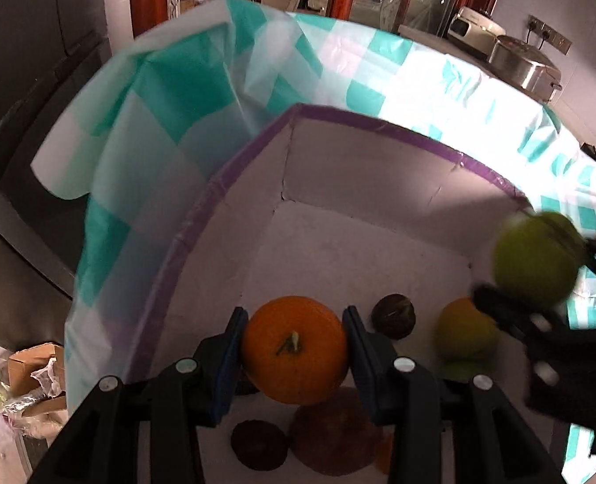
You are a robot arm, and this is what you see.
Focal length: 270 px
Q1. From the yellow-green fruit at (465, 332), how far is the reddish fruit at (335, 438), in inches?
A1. 5 inches.

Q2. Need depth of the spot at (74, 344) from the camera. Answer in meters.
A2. 0.13 meters.

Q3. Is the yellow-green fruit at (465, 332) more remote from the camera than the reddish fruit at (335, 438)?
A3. Yes.

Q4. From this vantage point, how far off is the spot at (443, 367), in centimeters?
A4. 19 centimeters.

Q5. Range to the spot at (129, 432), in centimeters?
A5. 5 centimeters.

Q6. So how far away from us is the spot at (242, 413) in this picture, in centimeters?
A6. 17 centimeters.

